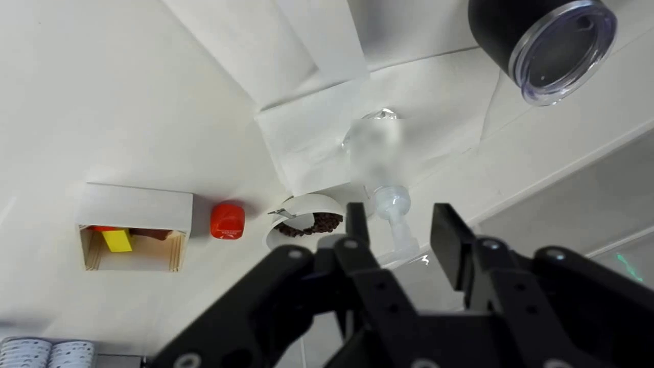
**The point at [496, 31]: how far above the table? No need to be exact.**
3 inches.

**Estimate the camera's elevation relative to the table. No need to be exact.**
14 inches.

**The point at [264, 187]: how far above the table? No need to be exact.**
0 inches.

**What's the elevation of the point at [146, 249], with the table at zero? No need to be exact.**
1 inch.

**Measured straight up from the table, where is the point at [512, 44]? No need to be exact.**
4 inches.

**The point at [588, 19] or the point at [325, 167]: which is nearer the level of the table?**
The point at [325, 167].

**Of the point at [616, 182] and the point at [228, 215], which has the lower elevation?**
The point at [228, 215].

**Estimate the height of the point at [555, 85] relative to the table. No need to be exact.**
5 inches.

